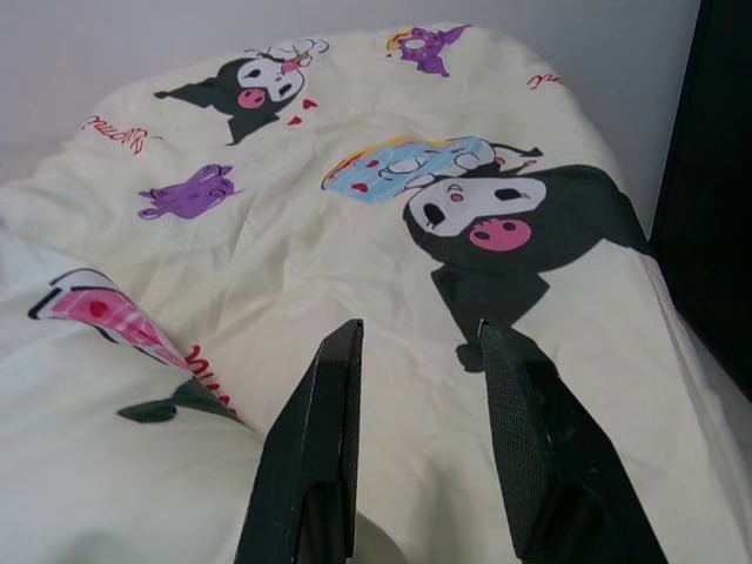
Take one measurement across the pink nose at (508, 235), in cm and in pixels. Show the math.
Physical span ≈ 4.0 cm
Endpoints: (469, 235), (531, 235)
Span in the image = 531 - 469 = 62 px
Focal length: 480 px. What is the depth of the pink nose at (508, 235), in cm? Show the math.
Distance = focal length × physical span / span in the image = 480 × 4.0 / 62 = 31.0 cm
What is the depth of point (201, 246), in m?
0.366
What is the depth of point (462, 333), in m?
0.251
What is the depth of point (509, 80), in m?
0.562
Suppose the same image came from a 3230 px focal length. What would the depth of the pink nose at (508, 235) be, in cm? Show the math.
Distance = focal length × physical span / span in the image = 3230 × 4.0 / 62 = 208.4 cm
